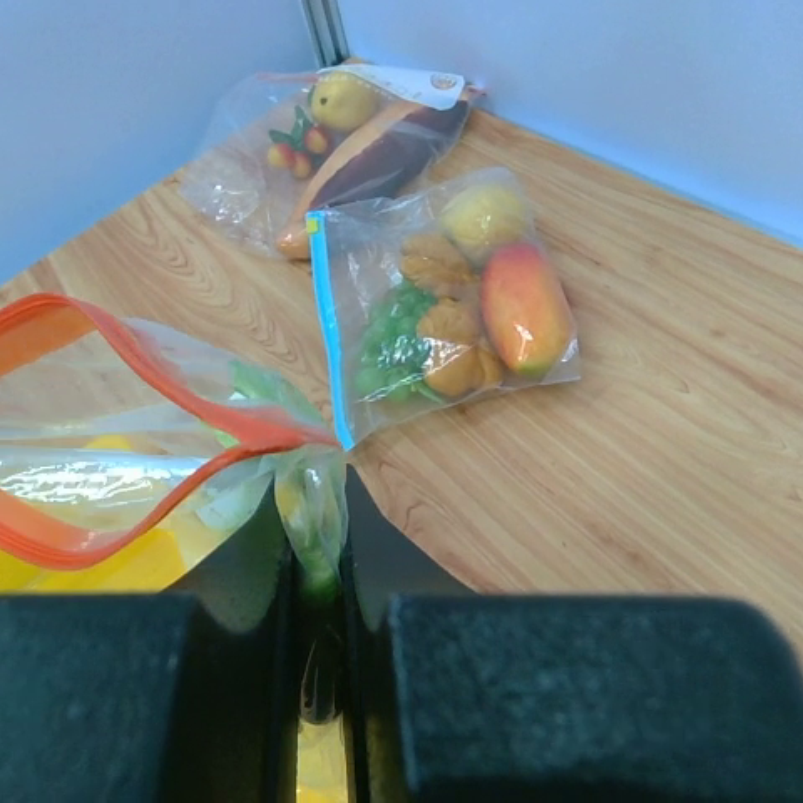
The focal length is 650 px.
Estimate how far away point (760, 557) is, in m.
0.350
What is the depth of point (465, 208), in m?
0.480
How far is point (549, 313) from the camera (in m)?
0.419
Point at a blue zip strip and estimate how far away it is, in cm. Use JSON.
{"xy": [313, 221], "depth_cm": 54.5}
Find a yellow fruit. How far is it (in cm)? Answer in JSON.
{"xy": [343, 101], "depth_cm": 61.7}
